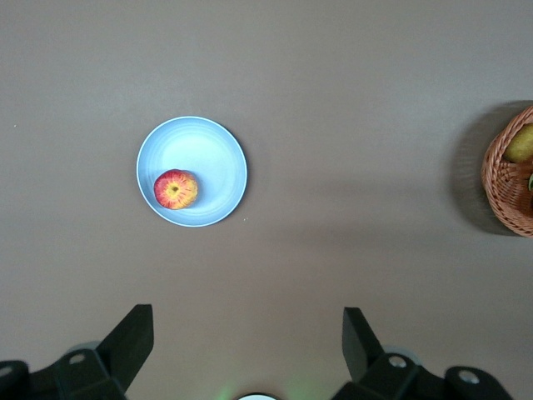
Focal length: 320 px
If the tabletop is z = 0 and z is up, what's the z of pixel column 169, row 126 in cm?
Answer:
About 1.9 cm.
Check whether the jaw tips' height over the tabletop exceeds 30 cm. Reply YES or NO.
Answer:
YES.
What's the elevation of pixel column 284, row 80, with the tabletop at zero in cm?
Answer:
About 0.0 cm.
